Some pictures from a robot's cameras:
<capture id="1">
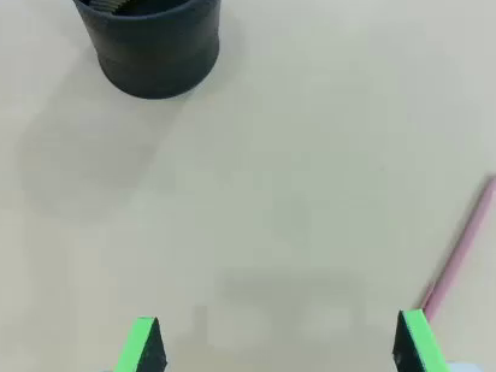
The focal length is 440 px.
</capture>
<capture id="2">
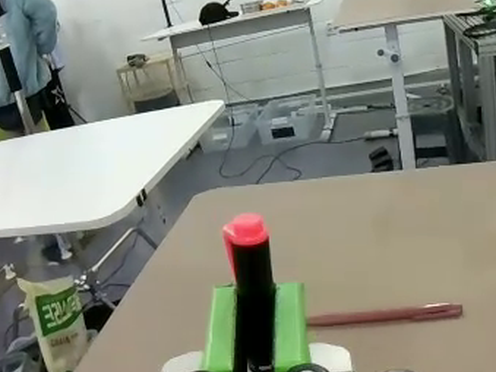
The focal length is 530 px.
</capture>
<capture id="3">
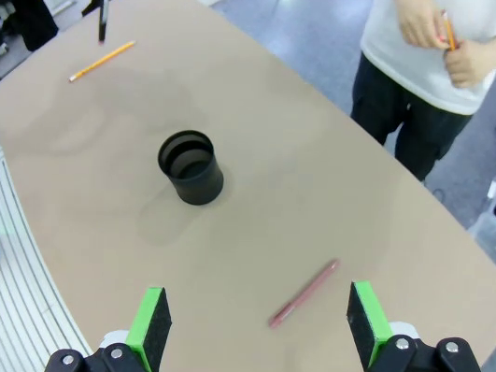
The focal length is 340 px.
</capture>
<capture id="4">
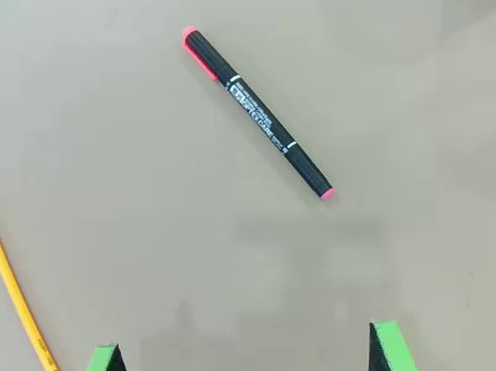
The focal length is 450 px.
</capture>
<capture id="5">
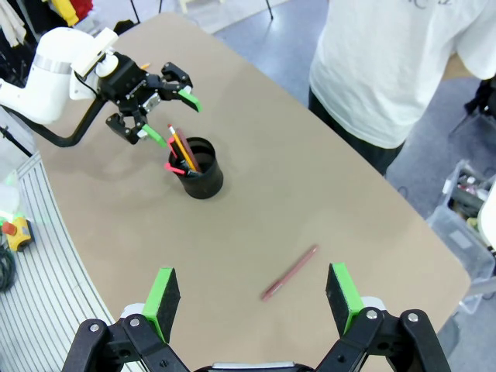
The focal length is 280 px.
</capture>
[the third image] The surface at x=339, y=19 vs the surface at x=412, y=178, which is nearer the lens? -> The surface at x=412, y=178
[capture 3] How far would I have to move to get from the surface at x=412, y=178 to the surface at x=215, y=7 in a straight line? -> 209.9 cm
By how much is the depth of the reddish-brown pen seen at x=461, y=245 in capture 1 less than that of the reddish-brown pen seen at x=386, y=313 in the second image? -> 16.9 cm
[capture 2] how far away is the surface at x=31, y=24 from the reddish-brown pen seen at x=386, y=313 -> 231.0 cm
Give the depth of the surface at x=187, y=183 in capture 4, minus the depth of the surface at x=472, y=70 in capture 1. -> -4.2 cm
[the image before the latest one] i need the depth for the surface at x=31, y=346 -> 25.7 cm
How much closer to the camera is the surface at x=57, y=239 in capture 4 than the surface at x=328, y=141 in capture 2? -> 315.5 cm
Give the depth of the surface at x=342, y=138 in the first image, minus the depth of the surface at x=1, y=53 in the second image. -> -132.1 cm
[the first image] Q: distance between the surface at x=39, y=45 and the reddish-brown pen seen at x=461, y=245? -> 32.4 cm
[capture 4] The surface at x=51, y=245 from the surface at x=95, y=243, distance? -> 3.3 cm
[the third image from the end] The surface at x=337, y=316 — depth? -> 46.1 cm
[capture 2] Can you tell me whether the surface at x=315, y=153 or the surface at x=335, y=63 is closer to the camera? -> The surface at x=315, y=153
